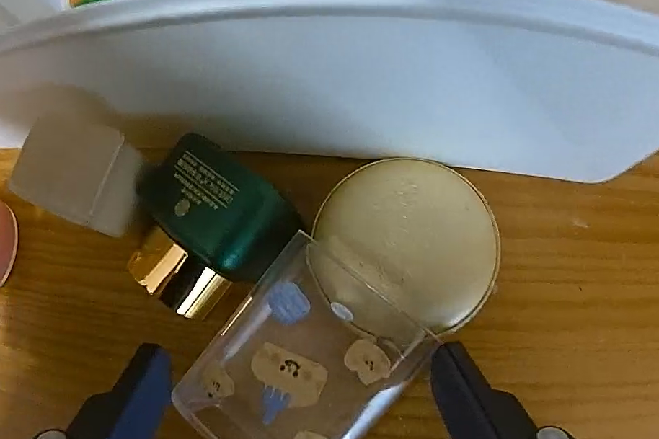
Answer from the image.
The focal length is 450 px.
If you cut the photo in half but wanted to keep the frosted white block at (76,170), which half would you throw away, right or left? Right.
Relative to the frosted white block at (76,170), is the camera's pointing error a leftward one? No.
